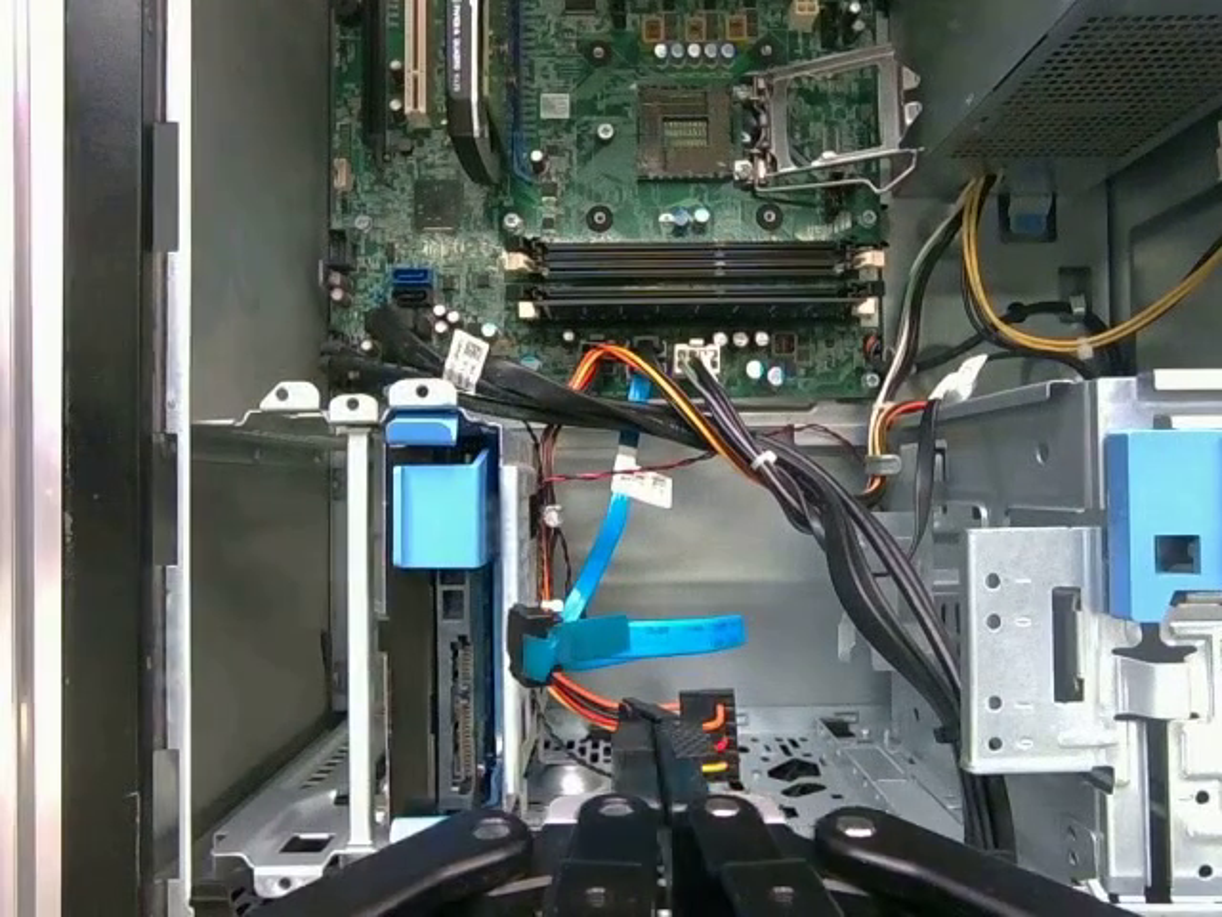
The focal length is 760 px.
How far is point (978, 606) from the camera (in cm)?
18.6
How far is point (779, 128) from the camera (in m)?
0.327
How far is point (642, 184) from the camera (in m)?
0.336
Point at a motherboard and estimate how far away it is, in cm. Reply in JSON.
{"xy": [566, 176], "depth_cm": 33.6}
